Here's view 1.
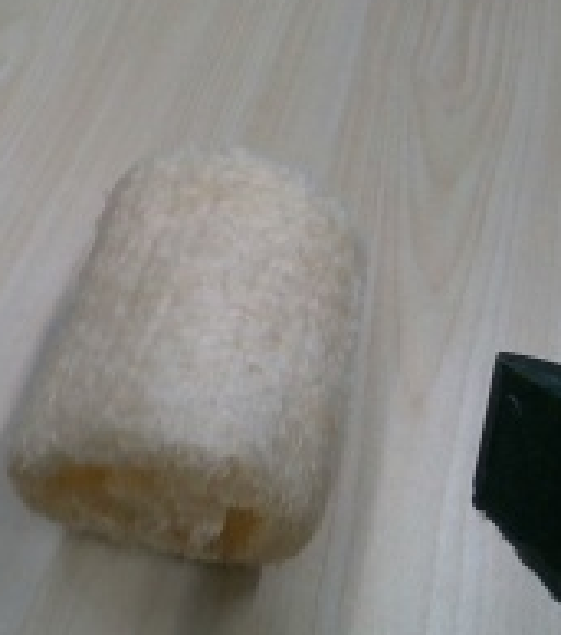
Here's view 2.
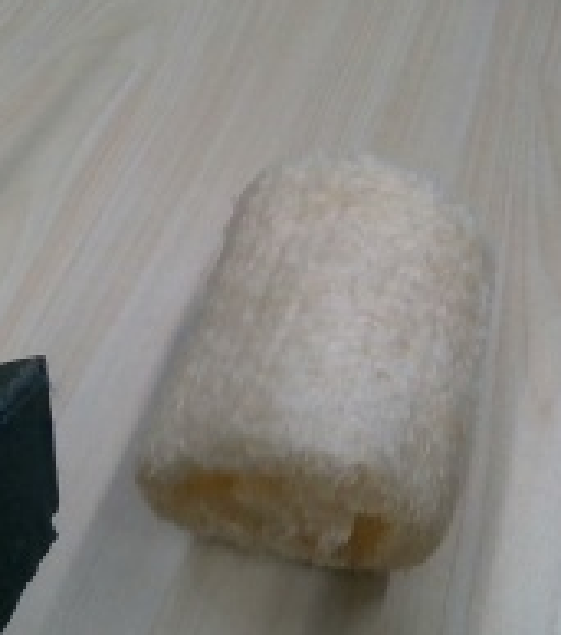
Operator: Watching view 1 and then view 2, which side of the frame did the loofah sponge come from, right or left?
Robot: left
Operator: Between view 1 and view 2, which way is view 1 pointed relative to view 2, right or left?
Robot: right
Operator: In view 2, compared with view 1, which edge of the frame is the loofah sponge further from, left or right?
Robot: left
